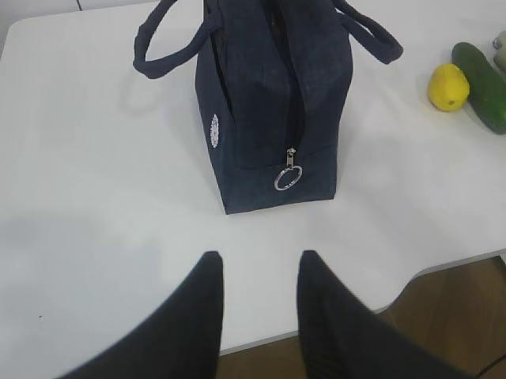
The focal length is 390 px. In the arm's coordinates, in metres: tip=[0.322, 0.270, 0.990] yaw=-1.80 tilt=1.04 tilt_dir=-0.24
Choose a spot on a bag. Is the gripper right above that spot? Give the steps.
Bag: at (273, 78)
Going straight down, the gripper lands: below the picture
Gap right in the picture ≈ 0.012 m
Gap up in the picture ≈ 0.196 m
Picture right, in the arm's axes = (cos(yaw), sin(yaw)) = (cos(-1.80), sin(-1.80)) = (-0.227, -0.974)
Picture up, in the arm's axes = (-sin(yaw), cos(yaw)) = (0.974, -0.227)
Move = gap right * picture right + gap up * picture up = 0.012 * (-0.227, -0.974) + 0.196 * (0.974, -0.227) = (0.188, -0.056) m
Goal = tip + move = (0.322, 0.270) + (0.188, -0.056) = (0.510, 0.214) m
Distance to move = sqrt(0.188^2 + (-0.056)^2) = 0.196 m
Lined up (within 0.02 m)? 0.196 >= 0.02, so no
